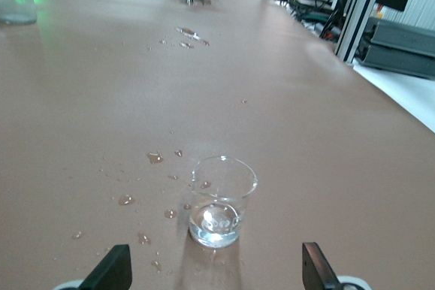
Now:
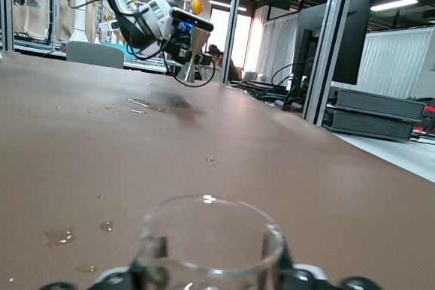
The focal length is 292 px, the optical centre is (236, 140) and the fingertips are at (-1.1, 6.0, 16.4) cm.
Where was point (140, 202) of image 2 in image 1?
[196, 137]
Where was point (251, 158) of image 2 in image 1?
[277, 101]
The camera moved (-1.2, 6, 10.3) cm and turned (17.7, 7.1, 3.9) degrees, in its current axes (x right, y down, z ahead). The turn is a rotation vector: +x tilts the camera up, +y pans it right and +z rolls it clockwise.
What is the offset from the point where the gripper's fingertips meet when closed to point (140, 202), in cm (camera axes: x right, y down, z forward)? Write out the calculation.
Match in image 1: (196, 137)
Lens distortion: small
Corrected for the turn = (196, 137) rotated by (-17.7, -7.1, -3.9) degrees = (158, 235)
Disparity in y = 235 - 202 = 33 px
Pixels from centre = 235 - 140 = 95 px
Depth = (focal length * move down - pixels from centre * move ahead) / disparity = (292 * 6 - 95 * 10.3) / 33 = (1752 - 978.5) / 33 = 773.5 / 33 = 23.4 cm
Right of the camera = (x - centre x) * depth / focal length = (140 - 236) * 23.4 / 292 = -7.7 cm
Down from the camera = (y - centre y) * depth / focal length = (202 - 140) * 23.4 / 292 = 5.0 cm
Offset = (right, down, depth) - fingertips = (-7.7, 5.0, 23.4) - (-1.1, 6.0, 16.4) = (-6.6, -1.0, 7.0) cm
Would the fingertips close on that exact spot? no
